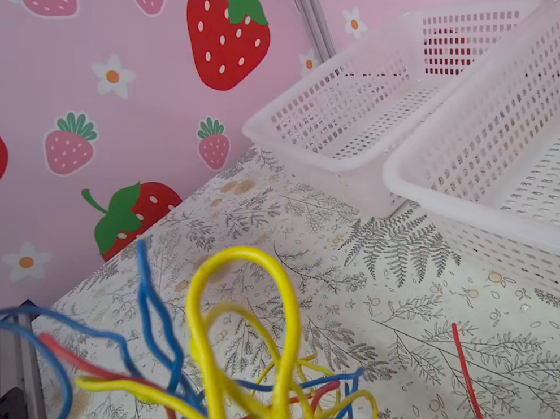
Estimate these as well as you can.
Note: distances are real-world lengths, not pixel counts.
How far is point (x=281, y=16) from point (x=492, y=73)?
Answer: It comes to 564 mm.
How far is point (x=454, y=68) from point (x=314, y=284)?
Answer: It comes to 400 mm.
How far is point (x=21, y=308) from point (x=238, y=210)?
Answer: It comes to 373 mm.
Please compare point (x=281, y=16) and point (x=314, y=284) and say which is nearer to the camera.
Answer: Closer: point (x=314, y=284)
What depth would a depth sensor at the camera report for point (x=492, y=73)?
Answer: 346 mm.
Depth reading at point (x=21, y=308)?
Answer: That's 661 mm.
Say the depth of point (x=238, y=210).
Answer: The camera is 598 mm from point (x=238, y=210).
